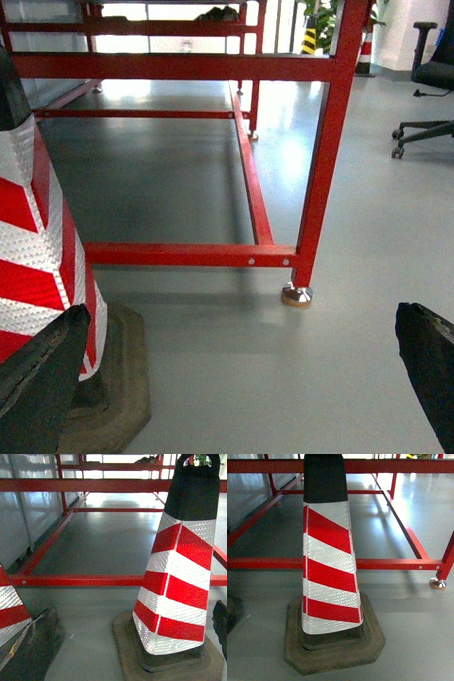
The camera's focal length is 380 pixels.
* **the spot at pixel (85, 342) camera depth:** 96 mm
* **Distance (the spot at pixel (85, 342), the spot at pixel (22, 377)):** 29 mm
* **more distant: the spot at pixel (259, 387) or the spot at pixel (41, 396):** The spot at pixel (259, 387)
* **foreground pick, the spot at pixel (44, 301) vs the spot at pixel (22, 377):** The spot at pixel (22, 377)
